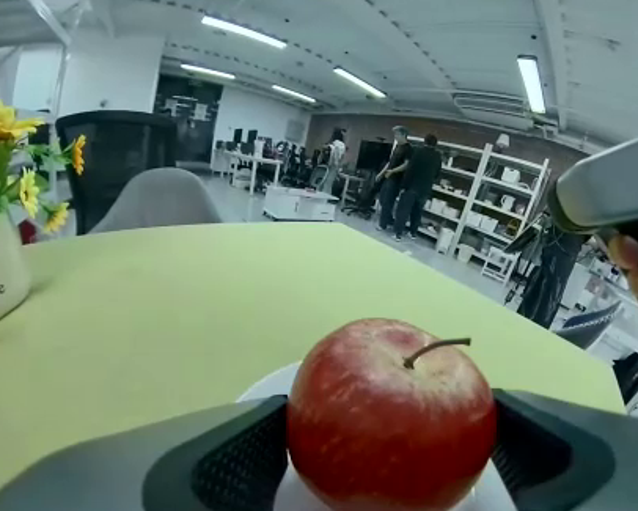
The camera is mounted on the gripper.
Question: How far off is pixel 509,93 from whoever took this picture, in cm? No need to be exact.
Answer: Pixel 509,93 sits about 250 centimetres away.

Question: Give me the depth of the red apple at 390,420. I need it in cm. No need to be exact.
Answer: Looks like 4 centimetres.

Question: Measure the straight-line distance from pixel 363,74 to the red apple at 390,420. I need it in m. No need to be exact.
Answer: Somewhere around 5.49 metres.

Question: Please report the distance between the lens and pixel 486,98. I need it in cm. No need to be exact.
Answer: Its depth is about 287 centimetres.

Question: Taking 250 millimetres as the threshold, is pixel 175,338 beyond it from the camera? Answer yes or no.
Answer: No

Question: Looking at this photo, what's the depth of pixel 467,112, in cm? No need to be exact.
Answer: I'd estimate 340 centimetres.

